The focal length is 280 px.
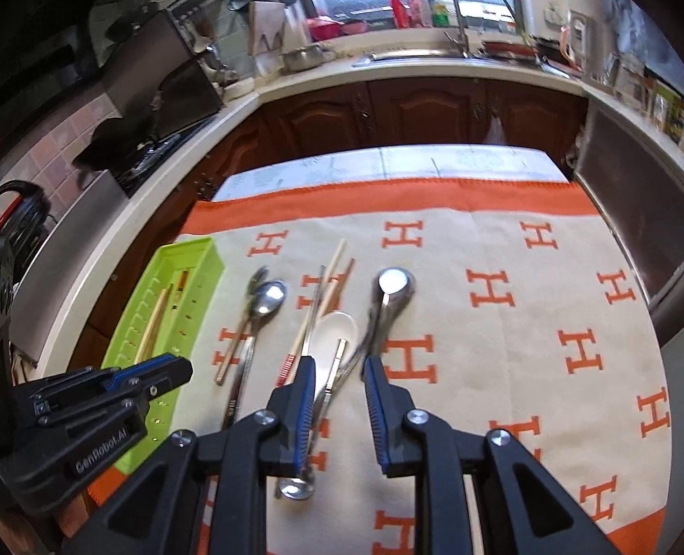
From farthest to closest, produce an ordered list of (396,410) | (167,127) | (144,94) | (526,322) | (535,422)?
(167,127) > (144,94) > (526,322) > (535,422) > (396,410)

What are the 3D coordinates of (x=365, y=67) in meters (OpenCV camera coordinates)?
(0.074, -0.645, 0.664)

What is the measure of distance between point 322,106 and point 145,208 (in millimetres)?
627

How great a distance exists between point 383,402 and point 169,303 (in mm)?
355

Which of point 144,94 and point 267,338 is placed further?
point 144,94

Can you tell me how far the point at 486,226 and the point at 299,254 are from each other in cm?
23.0

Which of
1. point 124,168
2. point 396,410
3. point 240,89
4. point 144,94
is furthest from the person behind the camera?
point 240,89

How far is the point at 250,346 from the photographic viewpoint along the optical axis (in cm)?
26.1

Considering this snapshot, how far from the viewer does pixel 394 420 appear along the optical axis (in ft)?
0.253

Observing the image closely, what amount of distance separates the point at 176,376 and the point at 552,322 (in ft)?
1.034

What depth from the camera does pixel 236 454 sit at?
0.058 m

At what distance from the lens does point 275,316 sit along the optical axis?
0.282 metres

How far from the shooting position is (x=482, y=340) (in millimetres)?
216

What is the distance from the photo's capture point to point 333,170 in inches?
18.05

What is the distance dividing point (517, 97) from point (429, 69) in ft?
0.961

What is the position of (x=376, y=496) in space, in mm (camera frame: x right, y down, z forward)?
(27, 162, 156)

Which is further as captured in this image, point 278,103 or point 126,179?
point 278,103

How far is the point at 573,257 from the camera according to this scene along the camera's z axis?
0.791ft

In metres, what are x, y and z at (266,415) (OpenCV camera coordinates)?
(-0.024, 0.043, 0.076)

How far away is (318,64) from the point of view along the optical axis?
0.887m

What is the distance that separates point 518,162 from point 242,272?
0.480 m

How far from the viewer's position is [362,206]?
36.4cm

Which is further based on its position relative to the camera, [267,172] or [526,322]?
[267,172]
